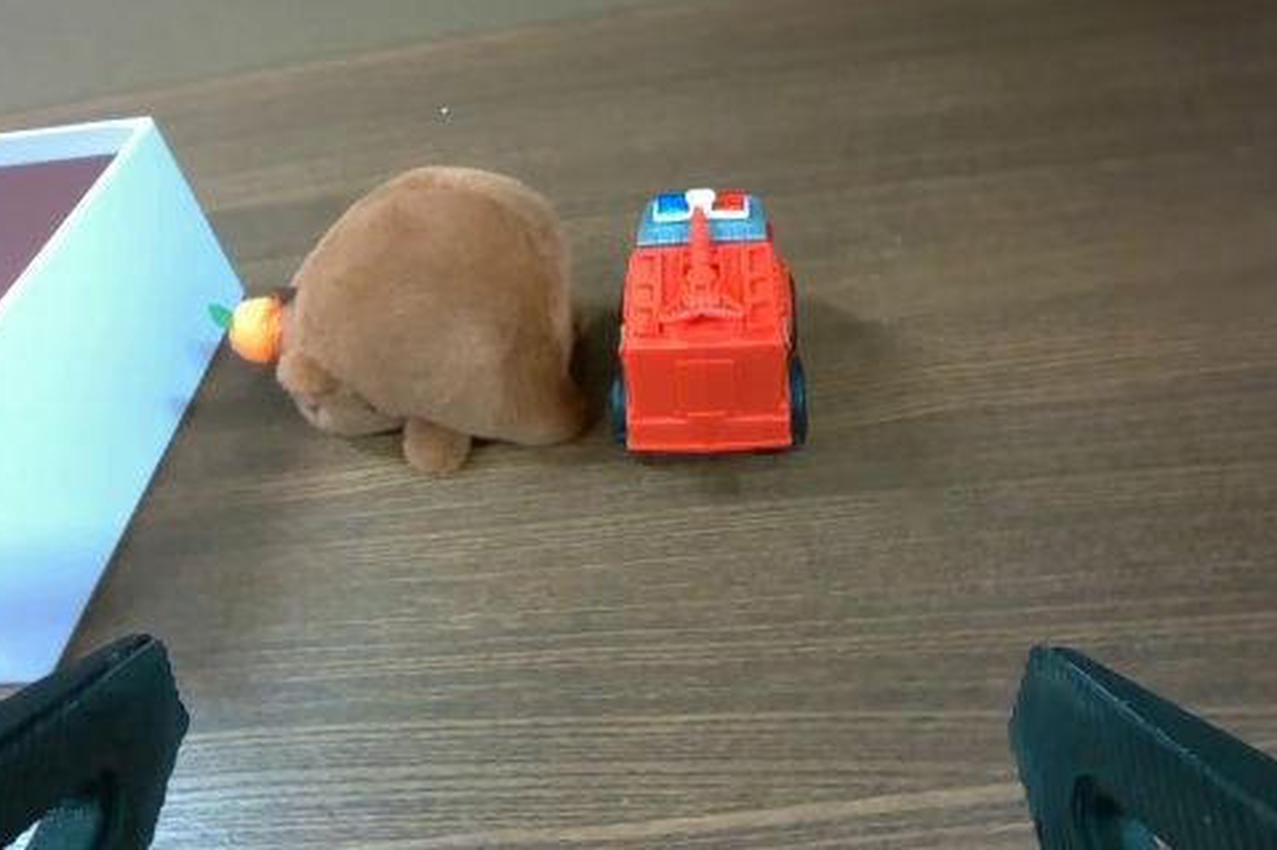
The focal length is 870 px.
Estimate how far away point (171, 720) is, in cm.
9.5
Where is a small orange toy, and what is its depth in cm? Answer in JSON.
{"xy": [249, 321], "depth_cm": 31.2}
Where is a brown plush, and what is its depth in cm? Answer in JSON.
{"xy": [427, 321], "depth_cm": 27.0}
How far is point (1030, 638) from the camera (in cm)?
23.8
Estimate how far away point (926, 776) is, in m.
0.22
